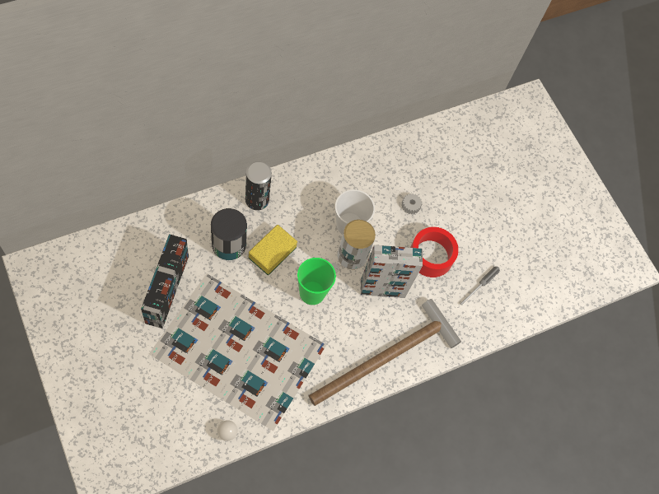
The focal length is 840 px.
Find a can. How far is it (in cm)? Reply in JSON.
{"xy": [228, 234], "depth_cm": 170.6}
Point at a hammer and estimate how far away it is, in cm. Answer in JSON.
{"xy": [391, 352], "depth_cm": 173.1}
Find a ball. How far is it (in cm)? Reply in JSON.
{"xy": [227, 431], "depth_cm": 161.7}
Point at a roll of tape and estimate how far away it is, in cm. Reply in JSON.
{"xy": [444, 241], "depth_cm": 185.0}
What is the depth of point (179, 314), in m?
1.742
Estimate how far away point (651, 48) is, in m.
3.004
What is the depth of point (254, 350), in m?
1.728
